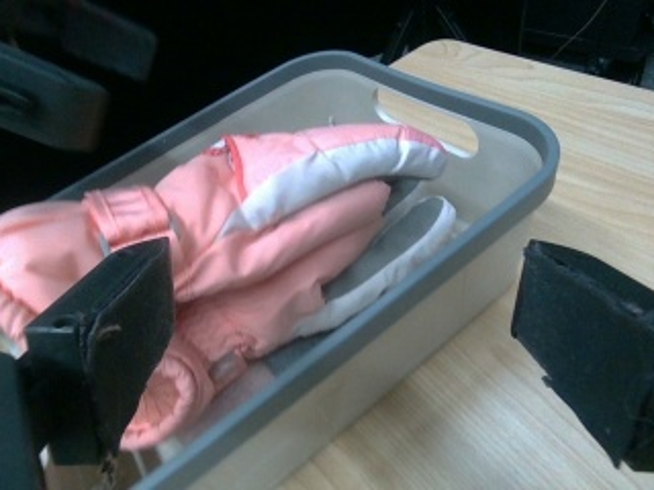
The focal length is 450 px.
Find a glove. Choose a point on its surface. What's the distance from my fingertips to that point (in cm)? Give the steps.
Where the fingertips would meet: pixel (334, 270), depth ≈ 11.2 cm
Glove: pixel (219, 205), depth ≈ 16.6 cm
Ahead = object depth - fingertip depth = 16.6 - 11.2 = 5.4 cm
Right of the fingertips ≈ -3.9 cm
Down from the fingertips ≈ -2.1 cm
Distance = √(ahead² + right² + down²) = √(5.4² + (-3.9)² + (-2.1)²) = 7.0 cm
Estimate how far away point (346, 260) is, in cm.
20.0
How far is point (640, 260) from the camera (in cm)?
24.0
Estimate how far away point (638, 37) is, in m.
1.200
